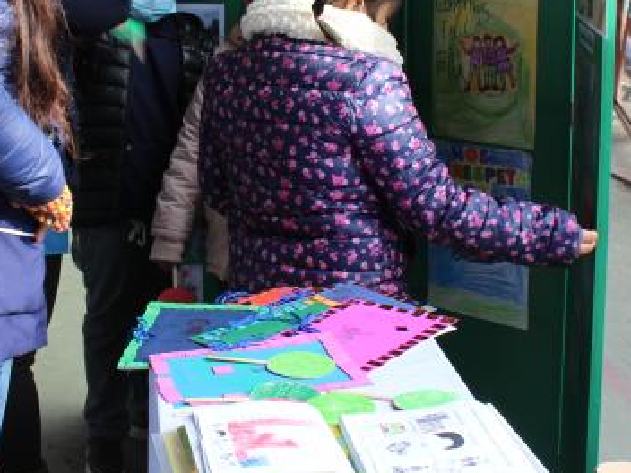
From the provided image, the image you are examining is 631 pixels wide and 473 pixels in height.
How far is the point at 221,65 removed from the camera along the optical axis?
273cm

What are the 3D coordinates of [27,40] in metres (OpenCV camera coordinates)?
(-0.49, -0.33, 2.11)

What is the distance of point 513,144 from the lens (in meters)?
3.05

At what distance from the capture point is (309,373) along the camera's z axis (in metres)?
2.09

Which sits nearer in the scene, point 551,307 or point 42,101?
point 42,101

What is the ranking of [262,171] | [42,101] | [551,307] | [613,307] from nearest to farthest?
[42,101]
[262,171]
[551,307]
[613,307]

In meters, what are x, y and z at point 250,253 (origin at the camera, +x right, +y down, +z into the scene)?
(-0.14, 0.04, 2.77)

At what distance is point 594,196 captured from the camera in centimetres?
267

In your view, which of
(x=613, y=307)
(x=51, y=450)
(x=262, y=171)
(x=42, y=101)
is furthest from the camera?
(x=613, y=307)

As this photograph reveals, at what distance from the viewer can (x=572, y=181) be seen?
118 inches

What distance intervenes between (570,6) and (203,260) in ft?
4.34

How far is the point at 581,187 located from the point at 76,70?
120 centimetres

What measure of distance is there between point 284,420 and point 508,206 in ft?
3.05

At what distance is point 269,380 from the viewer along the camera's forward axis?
2056mm

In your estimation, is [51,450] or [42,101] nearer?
[42,101]

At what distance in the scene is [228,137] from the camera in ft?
8.79

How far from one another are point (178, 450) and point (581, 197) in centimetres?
131

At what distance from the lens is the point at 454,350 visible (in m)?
3.34

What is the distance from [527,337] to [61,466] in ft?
4.54

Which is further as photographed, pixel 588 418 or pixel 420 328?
pixel 588 418

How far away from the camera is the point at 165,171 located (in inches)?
128

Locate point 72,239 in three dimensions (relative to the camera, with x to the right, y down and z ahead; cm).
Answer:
(-67, 1, 346)

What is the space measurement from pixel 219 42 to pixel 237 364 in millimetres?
1506
